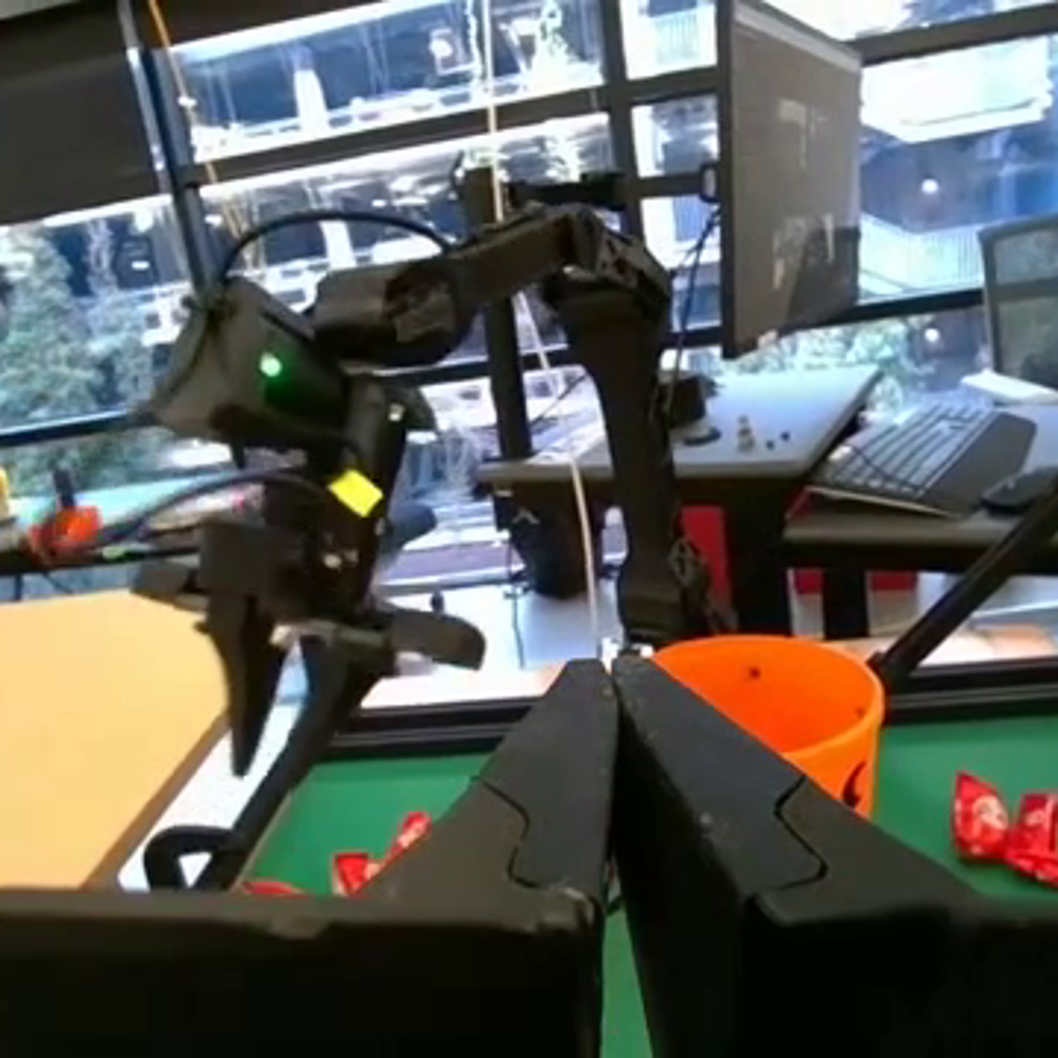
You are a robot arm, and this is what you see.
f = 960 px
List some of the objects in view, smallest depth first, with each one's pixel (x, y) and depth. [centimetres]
red candy wrapper: [980, 824], 63.5 cm
black computer monitor: [789, 157], 112.4 cm
black keyboard: [938, 459], 119.8 cm

